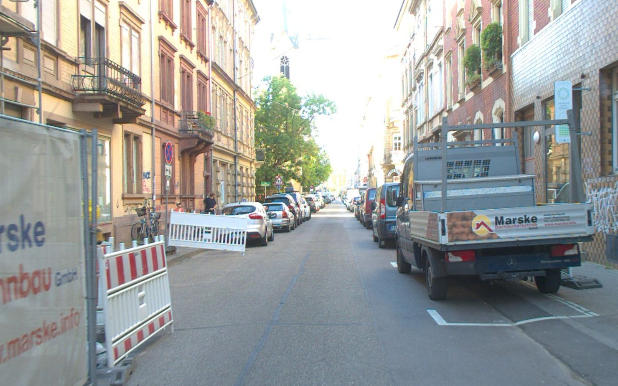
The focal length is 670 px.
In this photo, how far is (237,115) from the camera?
4446 centimetres

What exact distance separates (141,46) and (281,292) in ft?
50.9

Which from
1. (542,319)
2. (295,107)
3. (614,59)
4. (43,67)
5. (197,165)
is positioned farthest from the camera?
(295,107)

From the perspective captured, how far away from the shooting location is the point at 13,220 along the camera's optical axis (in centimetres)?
396

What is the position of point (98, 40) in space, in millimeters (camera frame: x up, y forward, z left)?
(4292, 20206, 6203)

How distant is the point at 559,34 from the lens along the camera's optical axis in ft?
50.7

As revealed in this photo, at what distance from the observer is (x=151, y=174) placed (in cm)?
2460

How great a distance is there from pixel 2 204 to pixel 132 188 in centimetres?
1914

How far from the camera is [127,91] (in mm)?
22006

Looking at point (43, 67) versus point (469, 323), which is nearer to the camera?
point (469, 323)

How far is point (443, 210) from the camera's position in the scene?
1085 centimetres

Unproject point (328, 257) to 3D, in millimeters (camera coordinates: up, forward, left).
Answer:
(-1515, 16626, -477)

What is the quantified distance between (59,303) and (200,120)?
82.7 feet

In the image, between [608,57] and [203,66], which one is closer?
[608,57]

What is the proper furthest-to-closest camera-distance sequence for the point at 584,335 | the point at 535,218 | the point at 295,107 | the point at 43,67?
the point at 295,107, the point at 43,67, the point at 535,218, the point at 584,335

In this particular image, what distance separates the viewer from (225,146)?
39.0 meters

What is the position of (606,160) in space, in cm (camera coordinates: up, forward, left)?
(61, 1300, -584)

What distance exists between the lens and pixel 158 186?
2553cm

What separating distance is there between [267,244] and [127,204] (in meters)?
4.64

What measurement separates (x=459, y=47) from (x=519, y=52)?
965 cm

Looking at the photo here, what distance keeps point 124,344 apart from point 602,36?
10.9m

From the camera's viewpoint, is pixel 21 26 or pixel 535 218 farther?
pixel 21 26

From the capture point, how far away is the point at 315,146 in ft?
246
